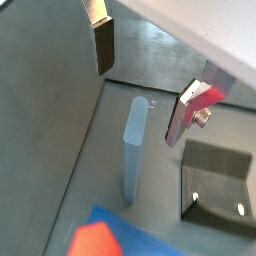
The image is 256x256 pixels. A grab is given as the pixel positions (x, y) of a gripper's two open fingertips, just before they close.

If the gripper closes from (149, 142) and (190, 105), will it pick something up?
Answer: No

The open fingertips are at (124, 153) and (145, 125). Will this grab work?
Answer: No

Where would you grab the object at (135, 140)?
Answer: [[119, 134], [152, 143]]

